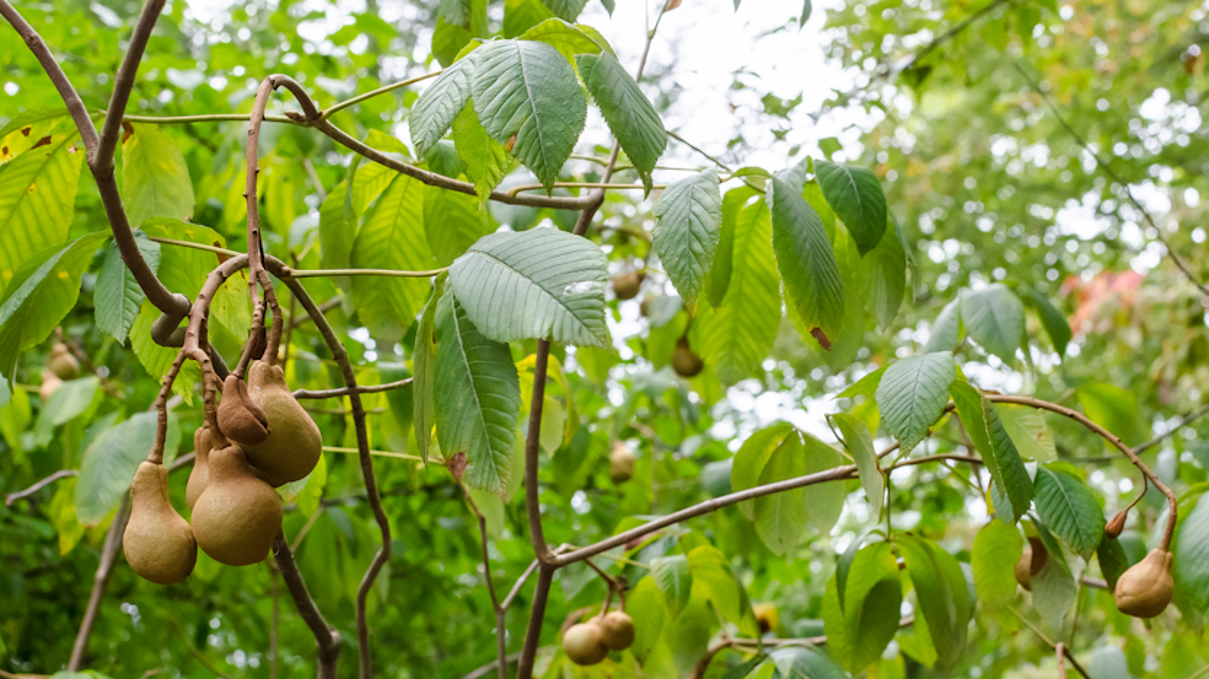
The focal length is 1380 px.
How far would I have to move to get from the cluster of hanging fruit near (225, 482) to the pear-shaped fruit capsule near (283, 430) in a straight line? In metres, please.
0.037 m

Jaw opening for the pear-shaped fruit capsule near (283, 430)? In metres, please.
0.045 m

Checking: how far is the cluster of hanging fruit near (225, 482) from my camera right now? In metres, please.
0.626 m

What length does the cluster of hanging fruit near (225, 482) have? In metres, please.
0.108 m

